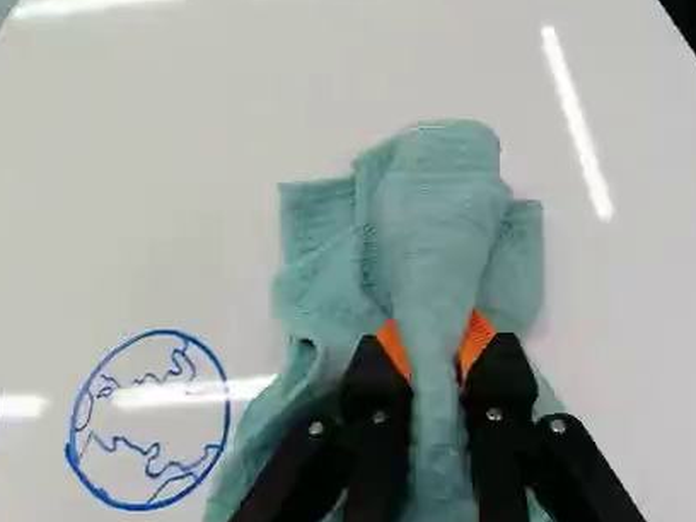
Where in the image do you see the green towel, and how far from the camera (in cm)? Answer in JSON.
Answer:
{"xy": [442, 210], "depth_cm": 18.6}

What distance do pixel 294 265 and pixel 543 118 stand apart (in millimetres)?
198

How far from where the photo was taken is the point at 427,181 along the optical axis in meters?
0.20

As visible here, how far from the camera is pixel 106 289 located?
10.63 inches

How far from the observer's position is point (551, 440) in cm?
10.9

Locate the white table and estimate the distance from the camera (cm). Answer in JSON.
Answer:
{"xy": [314, 65], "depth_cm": 33.3}

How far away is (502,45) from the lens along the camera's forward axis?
309mm

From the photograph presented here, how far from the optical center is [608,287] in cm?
20.4

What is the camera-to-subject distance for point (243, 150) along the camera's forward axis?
30.3 cm

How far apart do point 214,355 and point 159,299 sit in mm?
51

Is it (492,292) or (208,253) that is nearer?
(492,292)

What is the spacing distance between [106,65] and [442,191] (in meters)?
0.33

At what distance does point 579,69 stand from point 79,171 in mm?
369

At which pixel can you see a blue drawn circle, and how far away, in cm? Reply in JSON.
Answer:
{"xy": [149, 418], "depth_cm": 22.7}

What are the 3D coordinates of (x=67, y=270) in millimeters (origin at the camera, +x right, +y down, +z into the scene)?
(-164, 5, 282)

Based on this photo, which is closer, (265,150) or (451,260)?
(451,260)

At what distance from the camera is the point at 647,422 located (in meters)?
0.17

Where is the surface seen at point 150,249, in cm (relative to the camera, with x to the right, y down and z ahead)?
(-11.6, -0.7, 27.7)

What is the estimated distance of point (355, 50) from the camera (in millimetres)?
334

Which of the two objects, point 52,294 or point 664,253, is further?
point 52,294
